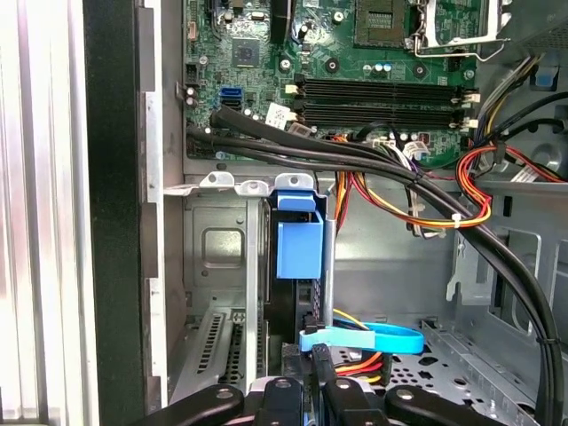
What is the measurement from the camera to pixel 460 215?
222mm

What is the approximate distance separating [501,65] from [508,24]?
4.6cm

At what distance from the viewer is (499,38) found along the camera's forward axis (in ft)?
0.886

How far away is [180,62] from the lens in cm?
27.4

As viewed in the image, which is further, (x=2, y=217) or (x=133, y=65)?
(x=2, y=217)

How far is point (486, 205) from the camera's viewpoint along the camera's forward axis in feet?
0.794

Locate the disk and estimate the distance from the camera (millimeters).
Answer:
[299, 253], 161 millimeters

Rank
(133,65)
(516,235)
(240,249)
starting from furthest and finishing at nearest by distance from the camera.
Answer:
1. (240,249)
2. (516,235)
3. (133,65)

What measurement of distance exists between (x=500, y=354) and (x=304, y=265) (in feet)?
0.673

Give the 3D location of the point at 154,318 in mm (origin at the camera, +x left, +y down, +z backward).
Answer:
(56, 44, -151)

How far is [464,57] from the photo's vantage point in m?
0.291

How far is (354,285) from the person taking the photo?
0.330 meters

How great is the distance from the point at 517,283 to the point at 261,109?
220 mm

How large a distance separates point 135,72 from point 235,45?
0.171 meters

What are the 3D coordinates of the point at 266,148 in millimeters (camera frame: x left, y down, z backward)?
(11, -44, -225)

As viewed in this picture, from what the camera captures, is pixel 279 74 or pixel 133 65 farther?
pixel 279 74

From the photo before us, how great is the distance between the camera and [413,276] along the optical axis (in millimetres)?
334

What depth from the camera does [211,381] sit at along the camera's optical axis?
8.00 inches

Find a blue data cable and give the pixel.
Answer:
(359, 337)
